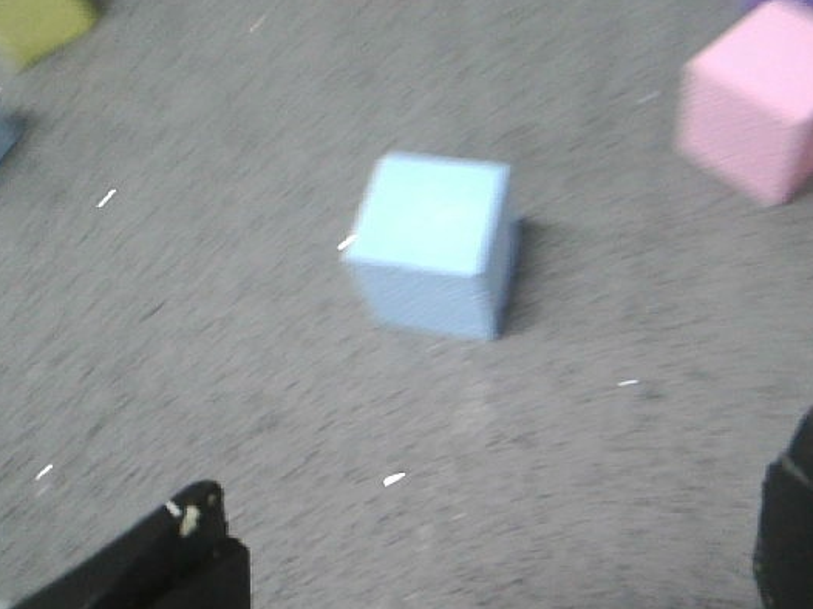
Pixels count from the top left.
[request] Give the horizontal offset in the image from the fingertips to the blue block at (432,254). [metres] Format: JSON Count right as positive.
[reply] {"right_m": -0.025}
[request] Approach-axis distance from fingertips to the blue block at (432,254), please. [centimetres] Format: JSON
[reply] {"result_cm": 20.9}
